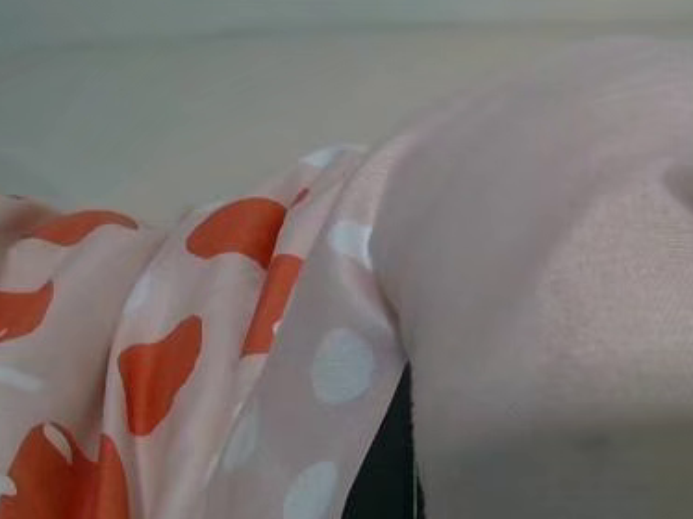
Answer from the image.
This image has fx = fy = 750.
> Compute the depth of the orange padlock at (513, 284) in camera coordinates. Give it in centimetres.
No orange padlock in view.
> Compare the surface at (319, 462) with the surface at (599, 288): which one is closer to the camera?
surface at (599, 288)
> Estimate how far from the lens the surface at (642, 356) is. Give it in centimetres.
6.5
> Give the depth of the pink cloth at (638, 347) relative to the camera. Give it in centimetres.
6.4
